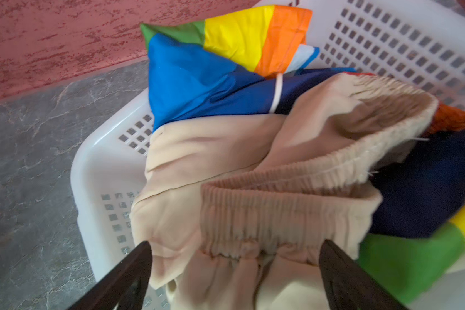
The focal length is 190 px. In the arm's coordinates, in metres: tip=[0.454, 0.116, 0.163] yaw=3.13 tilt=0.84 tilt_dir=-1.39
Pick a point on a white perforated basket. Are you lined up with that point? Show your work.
White perforated basket: pixel (378, 29)
Where the gripper would land if lowered straight down: (235, 248)
Error right in the picture: about 0.145 m
Error up in the picture: about 0.189 m
Picture right, in the arm's axes = (cos(yaw), sin(yaw)) = (cos(3.13), sin(3.13)) = (-1.000, 0.012)
Picture up, in the arm's axes = (-sin(yaw), cos(yaw)) = (-0.012, -1.000)
Move = error right * picture right + error up * picture up = 0.145 * (-1.000, 0.012) + 0.189 * (-0.012, -1.000) = (-0.147, -0.187) m
New position = tip + move = (0.454, 0.116) + (-0.147, -0.187) = (0.307, -0.071) m
Length of the move = sqrt((-0.147)^2 + (-0.187)^2) = 0.238 m
Lined up (within 0.02 m)? 0.238 >= 0.02, so no
